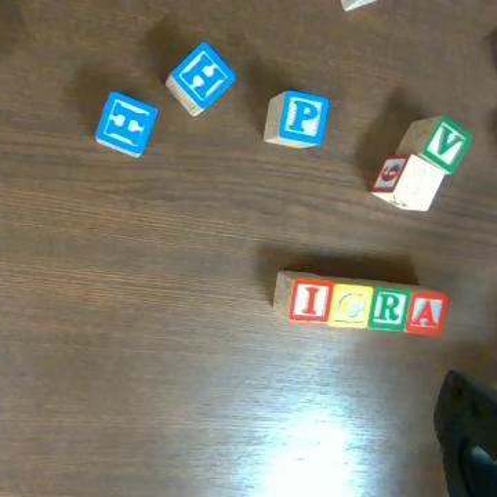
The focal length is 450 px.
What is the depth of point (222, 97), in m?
0.309
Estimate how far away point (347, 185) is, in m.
0.333
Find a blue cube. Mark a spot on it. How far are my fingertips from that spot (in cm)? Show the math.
Where the fingertips would meet: pixel (183, 407), depth ≈ 9.5 cm
Blue cube: pixel (127, 116), depth ≈ 27.1 cm
Ahead = object depth - fingertip depth = 27.1 - 9.5 = 17.6 cm
Right of the fingertips ≈ -3.6 cm
Down from the fingertips ≈ -11.4 cm
Total distance = √(ahead² + right² + down²) = √(17.6² + (-3.6)² + (-11.4)²) = 21.3 cm
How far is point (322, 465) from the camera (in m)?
0.362
